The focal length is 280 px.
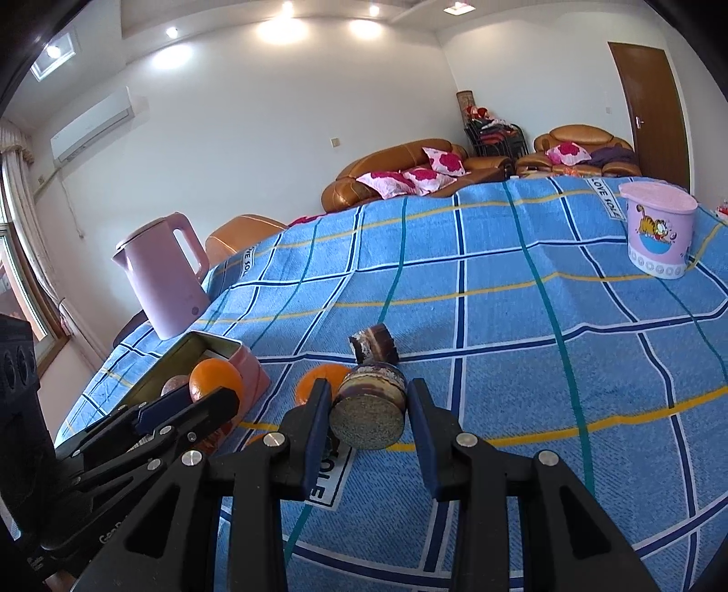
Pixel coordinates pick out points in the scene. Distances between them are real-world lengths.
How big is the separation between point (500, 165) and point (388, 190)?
158.5 centimetres

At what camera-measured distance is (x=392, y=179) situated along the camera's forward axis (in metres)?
2.167

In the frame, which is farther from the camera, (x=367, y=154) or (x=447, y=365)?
(x=367, y=154)

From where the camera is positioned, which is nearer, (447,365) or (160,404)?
(160,404)

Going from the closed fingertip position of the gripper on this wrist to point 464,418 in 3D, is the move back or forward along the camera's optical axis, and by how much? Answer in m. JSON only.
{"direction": "forward", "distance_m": 0.027}

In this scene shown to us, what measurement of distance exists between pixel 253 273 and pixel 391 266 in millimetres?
250

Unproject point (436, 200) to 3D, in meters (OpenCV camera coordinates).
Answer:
(0.098, -0.161, 0.365)

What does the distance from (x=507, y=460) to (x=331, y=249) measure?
39.4cm

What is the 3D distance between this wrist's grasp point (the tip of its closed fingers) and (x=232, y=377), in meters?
0.084

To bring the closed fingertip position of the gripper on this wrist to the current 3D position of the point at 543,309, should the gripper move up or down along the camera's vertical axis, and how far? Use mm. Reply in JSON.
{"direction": "up", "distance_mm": 40}

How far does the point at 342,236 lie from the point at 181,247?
13.42 inches

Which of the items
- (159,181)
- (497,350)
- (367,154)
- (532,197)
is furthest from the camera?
(367,154)

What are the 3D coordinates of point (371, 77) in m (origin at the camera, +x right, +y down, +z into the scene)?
(0.042, -2.736, 2.381)

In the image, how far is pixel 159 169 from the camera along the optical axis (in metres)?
1.568

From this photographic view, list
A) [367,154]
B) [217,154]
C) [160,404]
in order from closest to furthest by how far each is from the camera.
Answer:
[160,404]
[217,154]
[367,154]

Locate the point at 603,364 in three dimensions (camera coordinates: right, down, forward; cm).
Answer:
(15.6, 3.4, 13.3)

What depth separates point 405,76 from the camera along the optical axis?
2616 millimetres

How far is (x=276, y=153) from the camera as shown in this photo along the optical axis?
2141 mm

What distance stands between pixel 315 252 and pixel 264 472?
0.401 m

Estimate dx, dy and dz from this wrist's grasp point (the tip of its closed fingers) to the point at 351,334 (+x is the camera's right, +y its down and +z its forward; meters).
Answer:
(-0.017, -0.017, 0.137)

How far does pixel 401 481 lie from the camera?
137 millimetres

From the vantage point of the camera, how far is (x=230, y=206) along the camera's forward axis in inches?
80.54

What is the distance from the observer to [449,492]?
0.211 ft

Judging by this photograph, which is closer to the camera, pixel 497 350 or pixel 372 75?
pixel 497 350

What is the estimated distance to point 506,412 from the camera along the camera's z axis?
0.146 m

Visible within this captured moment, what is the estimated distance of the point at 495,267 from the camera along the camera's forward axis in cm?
27.8

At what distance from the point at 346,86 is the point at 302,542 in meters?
3.364
